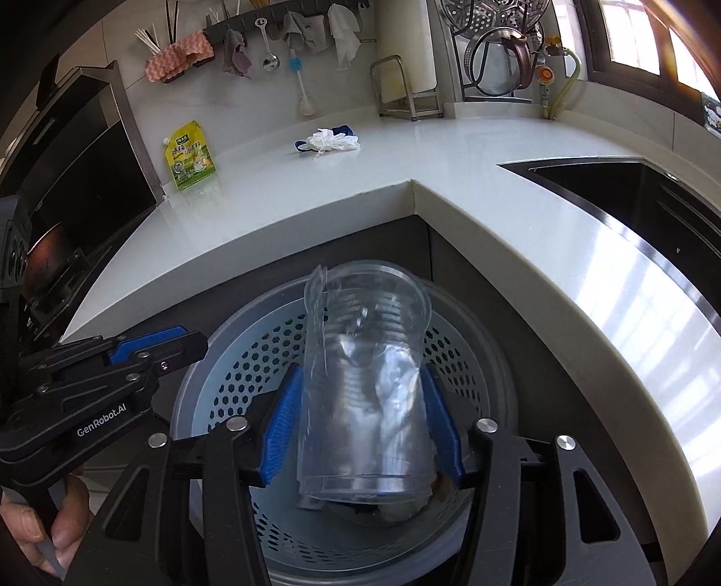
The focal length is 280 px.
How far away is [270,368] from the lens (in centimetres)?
29.8

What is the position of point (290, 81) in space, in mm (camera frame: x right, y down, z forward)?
(-189, -604, 538)

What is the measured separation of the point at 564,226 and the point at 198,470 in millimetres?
223

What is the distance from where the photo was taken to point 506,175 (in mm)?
209

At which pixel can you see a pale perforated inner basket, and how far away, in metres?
(253, 369), 0.279 metres

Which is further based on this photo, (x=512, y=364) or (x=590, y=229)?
(x=512, y=364)

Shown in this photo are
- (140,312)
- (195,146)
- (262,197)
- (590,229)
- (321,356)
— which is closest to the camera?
(321,356)

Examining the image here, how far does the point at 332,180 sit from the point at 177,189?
625mm

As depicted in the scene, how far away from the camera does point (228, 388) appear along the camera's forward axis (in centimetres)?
25.1

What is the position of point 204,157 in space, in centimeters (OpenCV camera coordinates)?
(-42.5, -40.6, 58.3)

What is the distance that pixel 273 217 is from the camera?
0.23 m

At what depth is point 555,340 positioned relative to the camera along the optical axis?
11.9 centimetres

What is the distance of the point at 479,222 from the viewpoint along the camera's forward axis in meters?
0.16

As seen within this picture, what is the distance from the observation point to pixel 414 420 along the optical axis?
0.304 ft

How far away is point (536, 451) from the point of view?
0.07 metres

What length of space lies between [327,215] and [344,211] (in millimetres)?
16

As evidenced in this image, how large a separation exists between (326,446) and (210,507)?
0.05m

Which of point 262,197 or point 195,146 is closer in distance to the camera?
point 262,197

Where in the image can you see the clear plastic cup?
(365, 383)
